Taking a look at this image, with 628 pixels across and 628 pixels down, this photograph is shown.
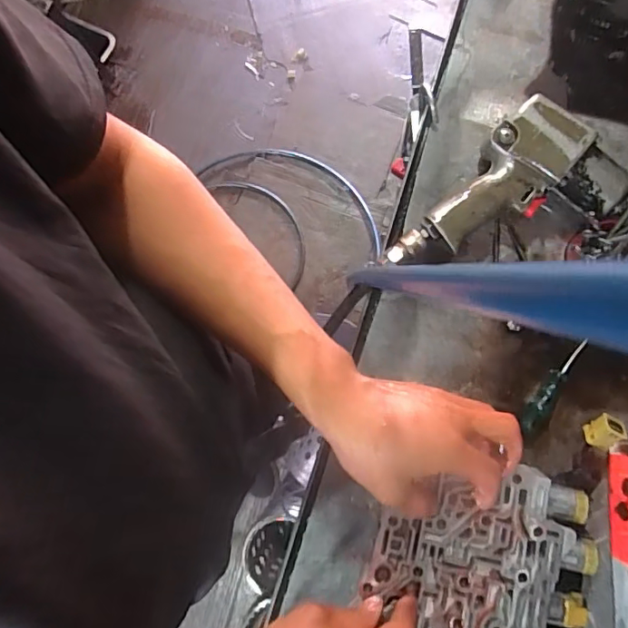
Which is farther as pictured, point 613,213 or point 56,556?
point 613,213

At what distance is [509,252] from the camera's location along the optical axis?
533mm

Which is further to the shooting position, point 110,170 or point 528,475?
point 528,475

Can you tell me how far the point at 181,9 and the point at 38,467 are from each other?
1.61 meters

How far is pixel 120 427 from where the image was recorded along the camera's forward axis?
10.92 inches

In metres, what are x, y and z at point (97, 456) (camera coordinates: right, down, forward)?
(-0.095, 0.062, 0.262)

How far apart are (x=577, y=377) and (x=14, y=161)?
0.50 meters

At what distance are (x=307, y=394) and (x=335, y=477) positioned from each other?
180mm

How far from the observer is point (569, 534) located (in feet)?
1.38

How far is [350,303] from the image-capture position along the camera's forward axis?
0.50 m

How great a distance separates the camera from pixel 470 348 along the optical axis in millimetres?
533

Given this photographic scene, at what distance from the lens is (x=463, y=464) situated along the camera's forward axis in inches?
14.58

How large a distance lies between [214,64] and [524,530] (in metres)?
1.46

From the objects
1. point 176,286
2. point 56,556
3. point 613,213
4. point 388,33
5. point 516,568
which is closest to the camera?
point 56,556

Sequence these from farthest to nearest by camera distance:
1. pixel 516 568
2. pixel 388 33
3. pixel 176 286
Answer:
pixel 388 33, pixel 516 568, pixel 176 286

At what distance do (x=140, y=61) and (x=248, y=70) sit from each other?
34.2 centimetres

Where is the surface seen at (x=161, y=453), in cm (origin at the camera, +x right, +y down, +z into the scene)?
(-8.0, 7.2, 30.9)

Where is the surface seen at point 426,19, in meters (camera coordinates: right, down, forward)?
(0.331, -0.873, 1.423)

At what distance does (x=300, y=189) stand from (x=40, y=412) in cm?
121.8

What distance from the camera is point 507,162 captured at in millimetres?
475

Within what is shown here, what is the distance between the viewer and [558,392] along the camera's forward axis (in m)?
0.51

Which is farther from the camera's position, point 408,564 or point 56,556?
point 408,564

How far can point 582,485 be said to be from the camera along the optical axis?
1.465ft
